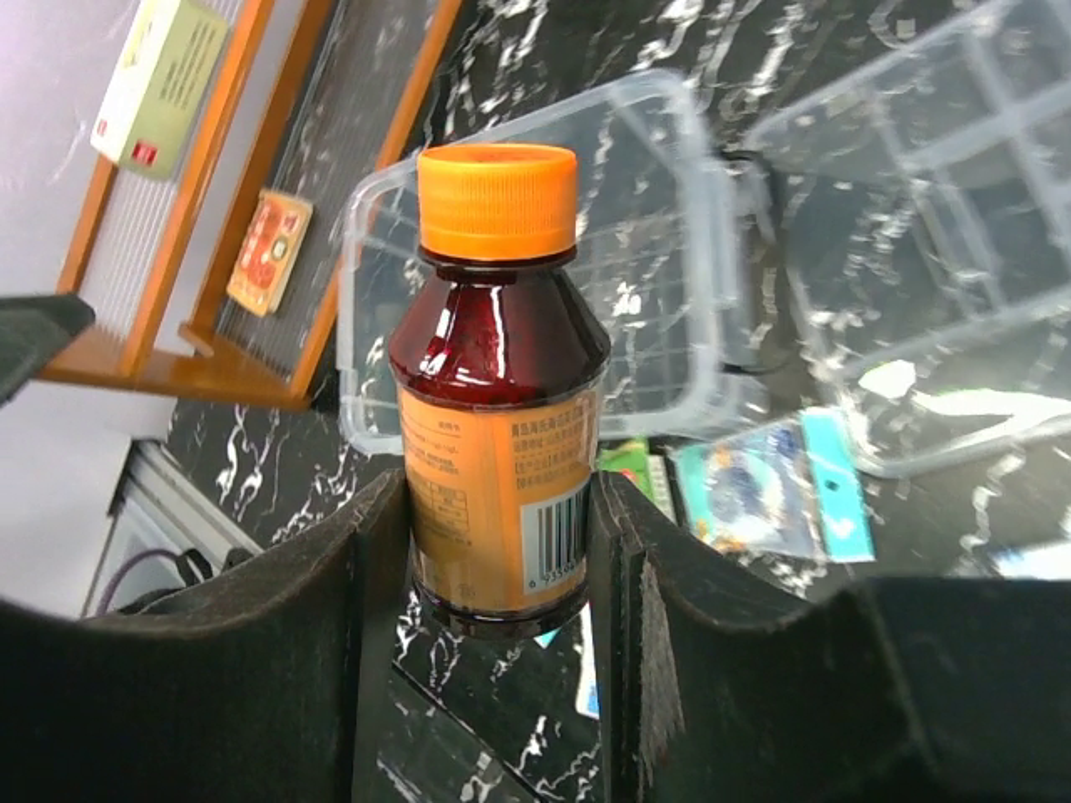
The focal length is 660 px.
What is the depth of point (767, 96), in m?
0.390
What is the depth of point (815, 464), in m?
0.345
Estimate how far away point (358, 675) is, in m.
0.098
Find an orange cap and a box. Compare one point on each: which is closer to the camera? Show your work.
Orange cap: pixel (496, 201), depth ~ 10.7 cm
Box: pixel (176, 37), depth ~ 39.5 cm
Depths: 10.7 < 39.5
Closer to the camera: orange cap
